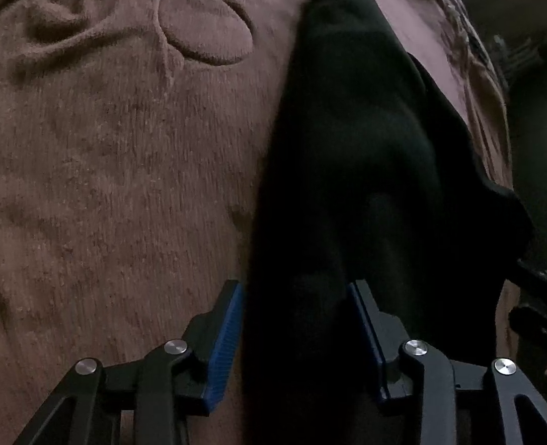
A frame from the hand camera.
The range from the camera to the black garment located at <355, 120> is 5.3 inches.
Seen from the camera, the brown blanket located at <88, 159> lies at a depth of 3.4 inches.
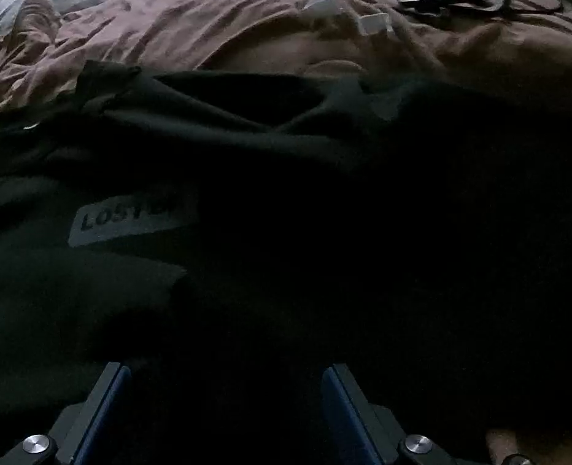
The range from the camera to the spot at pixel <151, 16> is 13.9 inches.
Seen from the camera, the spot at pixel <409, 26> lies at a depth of 10.7 inches.
